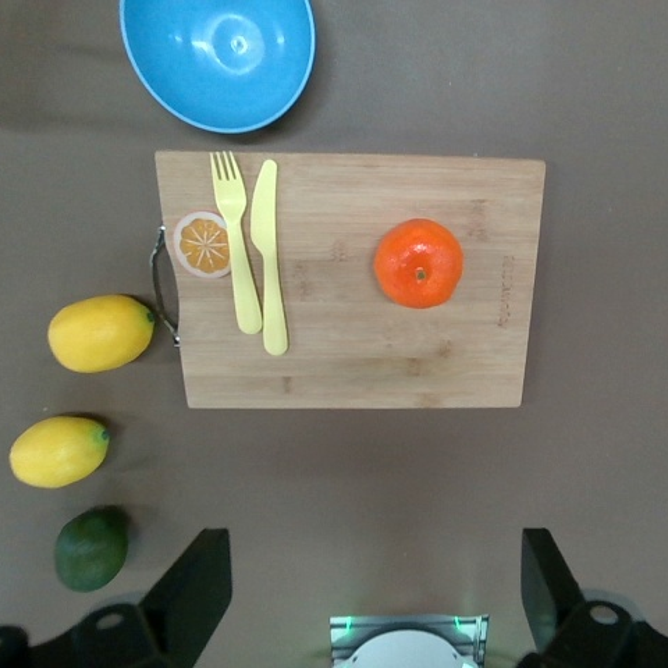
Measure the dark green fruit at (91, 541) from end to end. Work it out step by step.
Real size ≈ 7.9 cm
Edges: (91, 510), (91, 590)
Size in pixels = 590 - 510 = 80 px
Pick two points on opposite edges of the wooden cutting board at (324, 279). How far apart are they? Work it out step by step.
Real size ≈ 32.4 cm
Edges: (176, 279), (533, 279)
Size in pixels = 533 - 176 = 357 px
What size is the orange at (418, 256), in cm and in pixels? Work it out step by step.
Real size ≈ 7.3 cm
Edges: (418, 219), (418, 308)
Size in pixels = 308 - 219 = 89 px
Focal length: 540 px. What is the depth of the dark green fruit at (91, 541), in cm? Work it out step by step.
Distance from the camera = focal length × real size / size in pixels = 540 × 7.9 / 80 = 53.3 cm
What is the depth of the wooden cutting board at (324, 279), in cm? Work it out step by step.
Distance from the camera = focal length × real size / size in pixels = 540 × 32.4 / 357 = 49.0 cm
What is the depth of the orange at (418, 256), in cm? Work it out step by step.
Distance from the camera = focal length × real size / size in pixels = 540 × 7.3 / 89 = 44.3 cm
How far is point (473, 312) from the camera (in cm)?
50.8
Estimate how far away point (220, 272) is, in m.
0.475
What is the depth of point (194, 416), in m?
0.539
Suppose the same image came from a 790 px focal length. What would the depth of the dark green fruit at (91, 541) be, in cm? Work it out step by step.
Distance from the camera = focal length × real size / size in pixels = 790 × 7.9 / 80 = 78.0 cm
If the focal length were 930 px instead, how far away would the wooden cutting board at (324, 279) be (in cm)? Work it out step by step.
Distance from the camera = focal length × real size / size in pixels = 930 × 32.4 / 357 = 84.4 cm
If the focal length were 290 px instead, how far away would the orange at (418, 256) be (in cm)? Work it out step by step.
Distance from the camera = focal length × real size / size in pixels = 290 × 7.3 / 89 = 23.8 cm
